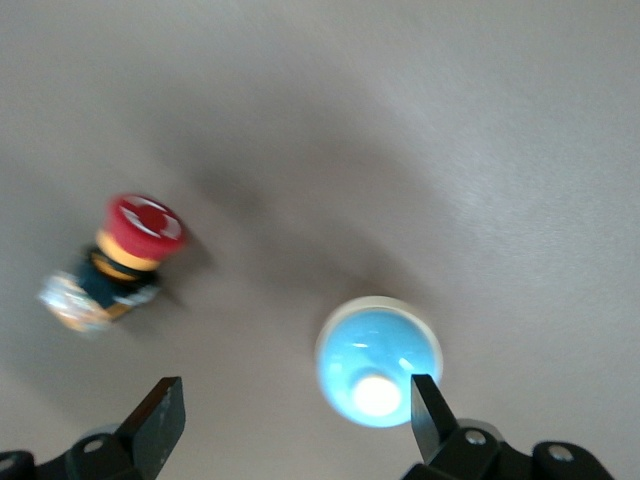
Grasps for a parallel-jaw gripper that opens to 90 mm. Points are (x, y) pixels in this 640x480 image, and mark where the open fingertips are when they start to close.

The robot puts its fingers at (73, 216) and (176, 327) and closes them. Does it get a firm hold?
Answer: Yes

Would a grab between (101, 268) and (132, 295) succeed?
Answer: No

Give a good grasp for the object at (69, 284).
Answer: [[88, 229], [169, 306]]

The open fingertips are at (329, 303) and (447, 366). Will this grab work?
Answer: Yes

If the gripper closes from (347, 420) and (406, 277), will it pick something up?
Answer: Yes

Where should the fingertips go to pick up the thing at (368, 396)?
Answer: [[302, 344], [458, 359]]

